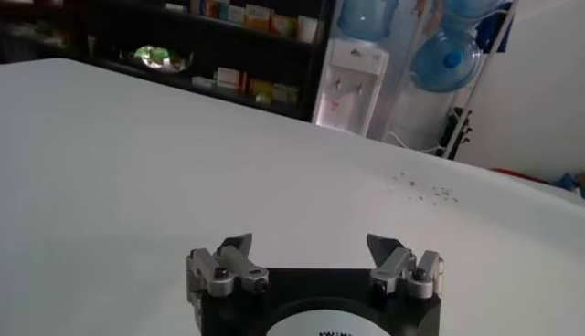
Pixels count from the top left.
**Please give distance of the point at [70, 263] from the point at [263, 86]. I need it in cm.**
The distance is about 171.1 cm.

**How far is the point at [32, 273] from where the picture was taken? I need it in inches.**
I'd estimate 9.7 in.

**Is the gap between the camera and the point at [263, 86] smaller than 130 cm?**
Nope.

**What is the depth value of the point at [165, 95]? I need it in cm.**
Approximately 64.7 cm.

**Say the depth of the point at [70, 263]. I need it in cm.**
25.9 cm.

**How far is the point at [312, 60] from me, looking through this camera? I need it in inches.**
Approximately 60.7 in.

